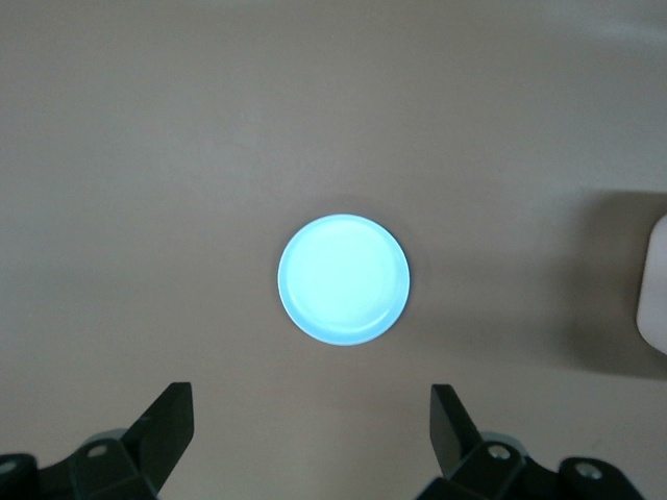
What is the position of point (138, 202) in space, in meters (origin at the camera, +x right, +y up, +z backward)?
(-0.298, 0.078, -0.601)

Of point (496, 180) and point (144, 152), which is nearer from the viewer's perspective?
point (496, 180)

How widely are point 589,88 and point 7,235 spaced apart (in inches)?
34.46

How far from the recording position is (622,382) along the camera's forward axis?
1.863 ft

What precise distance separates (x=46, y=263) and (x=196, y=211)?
259 millimetres

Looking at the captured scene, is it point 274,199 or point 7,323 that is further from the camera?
point 7,323

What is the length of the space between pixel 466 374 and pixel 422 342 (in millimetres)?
79

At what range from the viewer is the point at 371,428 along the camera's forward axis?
606 mm

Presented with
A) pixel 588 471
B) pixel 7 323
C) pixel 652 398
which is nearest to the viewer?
pixel 588 471

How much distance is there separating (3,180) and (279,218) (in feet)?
1.43

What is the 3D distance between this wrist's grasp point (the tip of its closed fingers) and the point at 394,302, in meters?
0.42

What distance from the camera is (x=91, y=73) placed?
58.7 centimetres

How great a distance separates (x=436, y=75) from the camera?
0.55 metres

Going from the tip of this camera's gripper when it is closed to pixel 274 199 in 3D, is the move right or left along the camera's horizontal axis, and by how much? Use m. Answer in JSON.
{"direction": "left", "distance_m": 0.080}

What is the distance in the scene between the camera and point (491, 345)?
22.77 inches

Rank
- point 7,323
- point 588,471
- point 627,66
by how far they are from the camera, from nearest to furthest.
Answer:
point 588,471, point 627,66, point 7,323

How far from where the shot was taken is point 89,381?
0.64 m

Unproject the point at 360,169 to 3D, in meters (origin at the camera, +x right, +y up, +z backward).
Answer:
(0.032, 0.120, -0.569)

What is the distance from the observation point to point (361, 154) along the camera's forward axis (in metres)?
0.57

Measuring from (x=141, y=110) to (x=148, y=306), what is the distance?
292mm

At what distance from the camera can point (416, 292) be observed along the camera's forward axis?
58.0 cm

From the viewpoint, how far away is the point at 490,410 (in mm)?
588

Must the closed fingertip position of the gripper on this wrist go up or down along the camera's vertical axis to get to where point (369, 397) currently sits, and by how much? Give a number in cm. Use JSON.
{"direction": "down", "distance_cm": 15.1}

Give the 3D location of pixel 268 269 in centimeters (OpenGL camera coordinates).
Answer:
(-10.1, -2.2, -59.5)

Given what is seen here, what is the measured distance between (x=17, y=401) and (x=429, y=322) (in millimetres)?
673

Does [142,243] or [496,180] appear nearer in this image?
[496,180]

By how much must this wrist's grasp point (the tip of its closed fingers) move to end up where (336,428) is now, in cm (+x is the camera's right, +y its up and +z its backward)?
(0.9, -20.2, -44.7)
